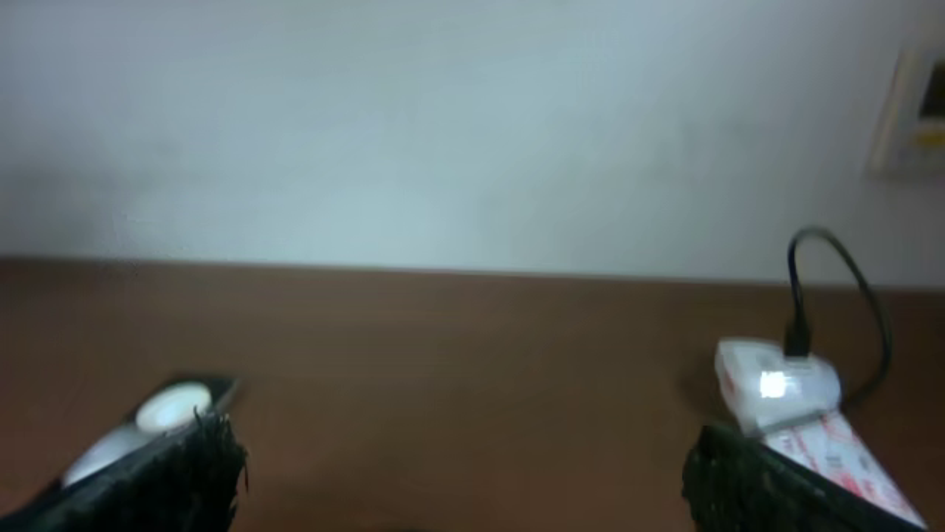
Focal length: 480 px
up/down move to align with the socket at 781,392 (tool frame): 14.5cm down
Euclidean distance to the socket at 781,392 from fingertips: 32.2cm
